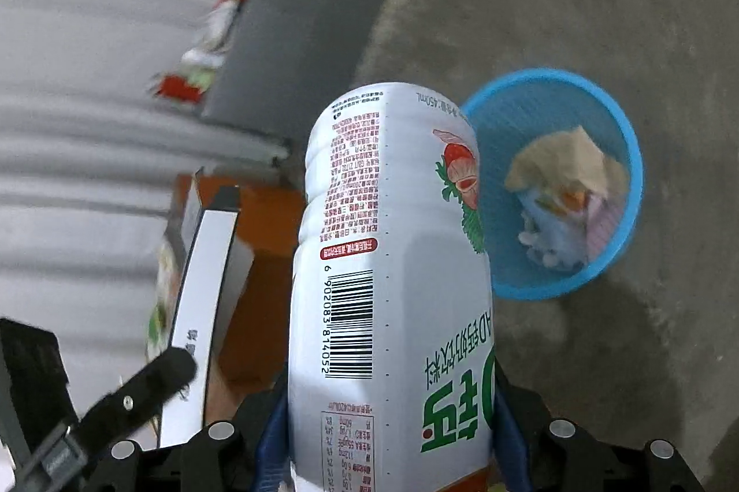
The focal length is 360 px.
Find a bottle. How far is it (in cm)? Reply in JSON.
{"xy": [389, 338], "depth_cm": 8.4}
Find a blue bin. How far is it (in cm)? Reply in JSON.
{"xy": [530, 103], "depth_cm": 40.3}
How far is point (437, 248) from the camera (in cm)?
9.2
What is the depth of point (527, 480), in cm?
6.2
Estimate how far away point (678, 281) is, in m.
0.37
